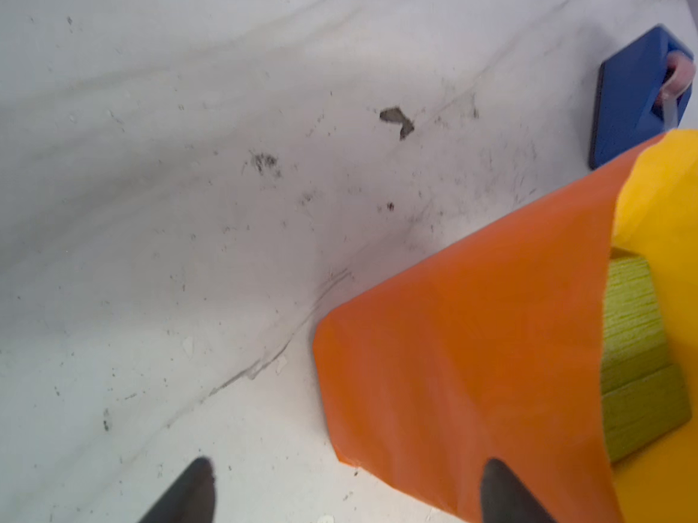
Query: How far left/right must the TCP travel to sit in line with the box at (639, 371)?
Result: 5.4 in right
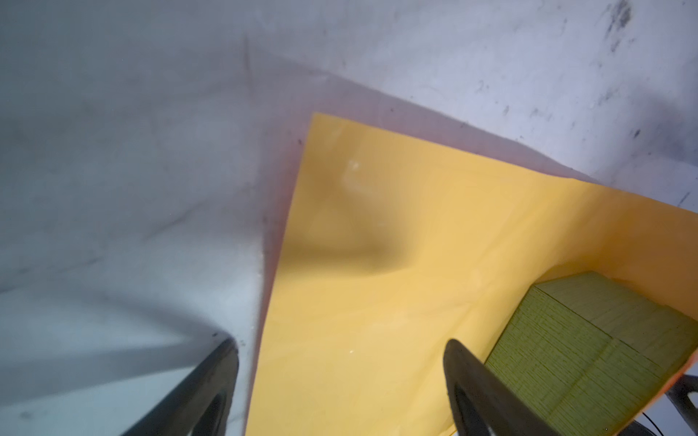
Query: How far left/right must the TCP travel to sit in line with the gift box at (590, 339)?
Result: 6.6 in right
